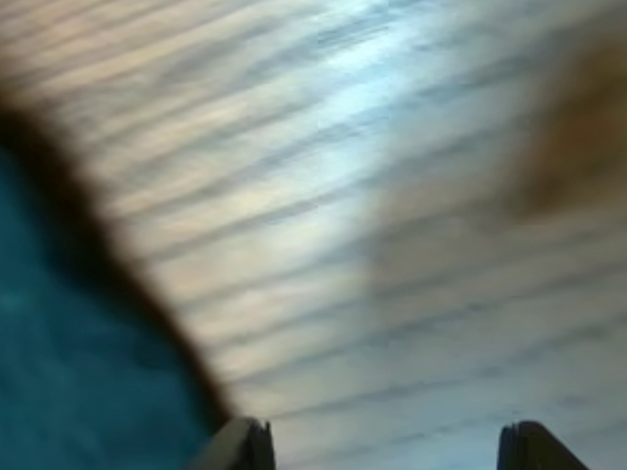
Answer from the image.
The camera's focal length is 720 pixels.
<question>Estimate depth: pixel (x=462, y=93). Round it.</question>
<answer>~12 centimeters.</answer>
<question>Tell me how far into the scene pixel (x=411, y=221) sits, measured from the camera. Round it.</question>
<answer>~13 centimeters.</answer>
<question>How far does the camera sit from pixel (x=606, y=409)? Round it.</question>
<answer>~13 centimeters.</answer>
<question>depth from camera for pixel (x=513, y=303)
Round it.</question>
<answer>~13 centimeters.</answer>
